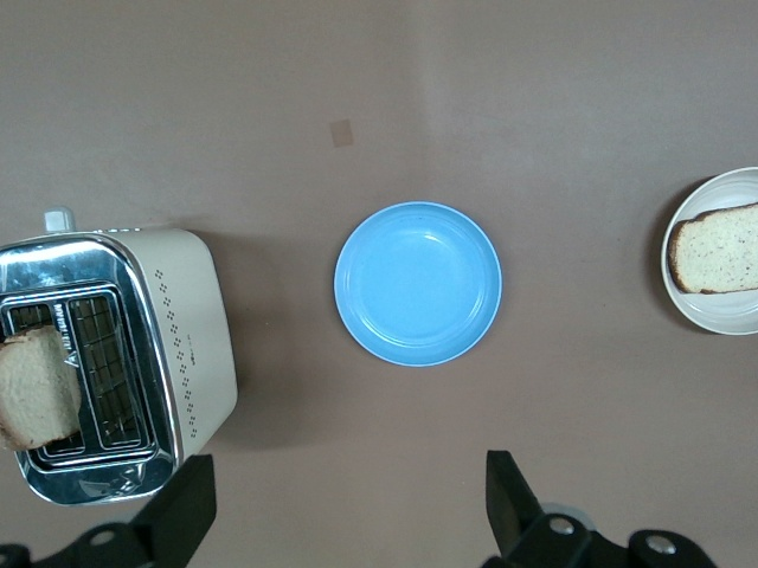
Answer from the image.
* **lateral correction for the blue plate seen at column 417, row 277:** right 5.2 cm
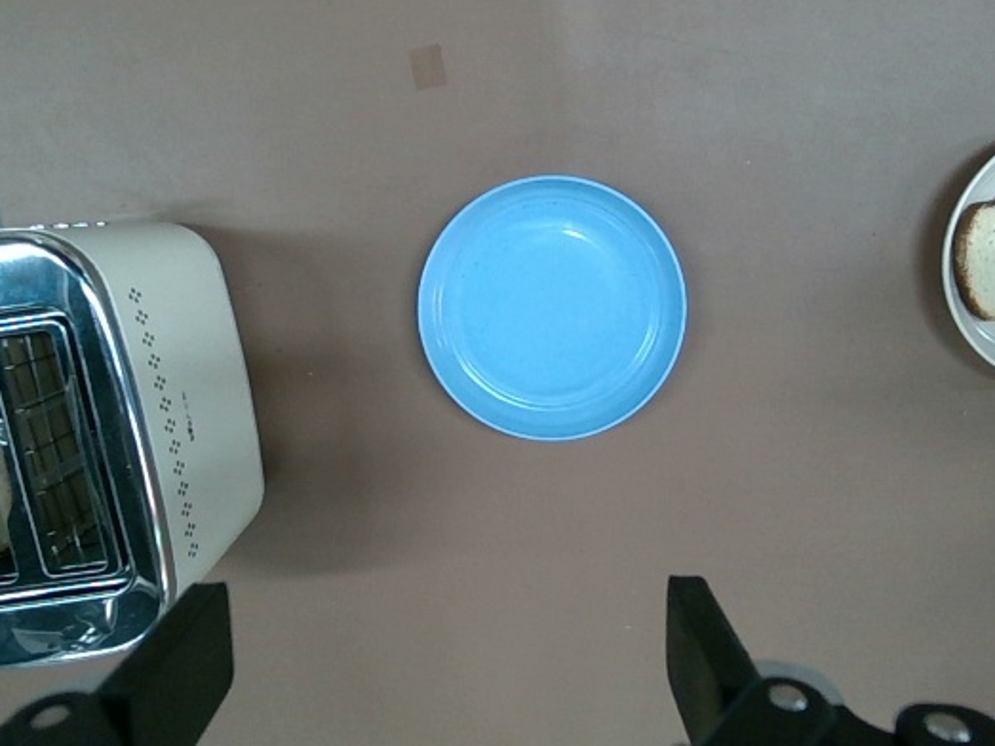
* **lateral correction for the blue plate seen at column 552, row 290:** right 4.9 cm
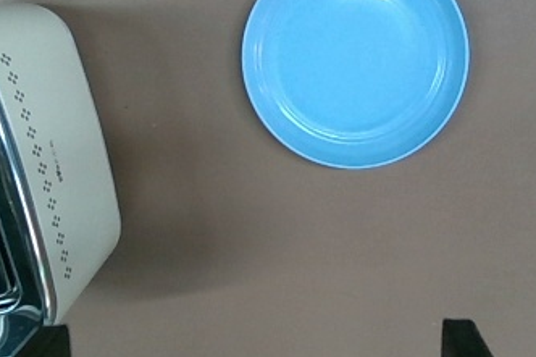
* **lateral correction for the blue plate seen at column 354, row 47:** right 5.8 cm
